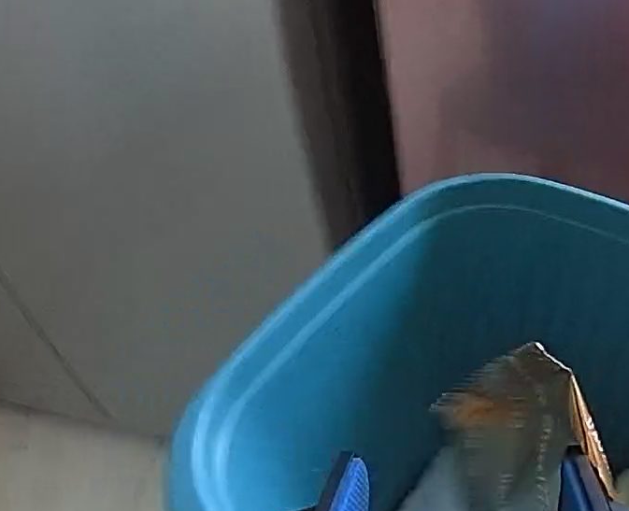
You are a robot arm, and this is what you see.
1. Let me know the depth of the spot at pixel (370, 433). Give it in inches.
10.2
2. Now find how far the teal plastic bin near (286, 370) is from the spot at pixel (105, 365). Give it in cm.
67.7
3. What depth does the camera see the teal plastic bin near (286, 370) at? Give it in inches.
8.1
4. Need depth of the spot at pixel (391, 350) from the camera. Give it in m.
0.251
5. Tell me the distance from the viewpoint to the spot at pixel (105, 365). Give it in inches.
31.5
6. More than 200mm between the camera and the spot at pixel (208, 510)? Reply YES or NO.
NO
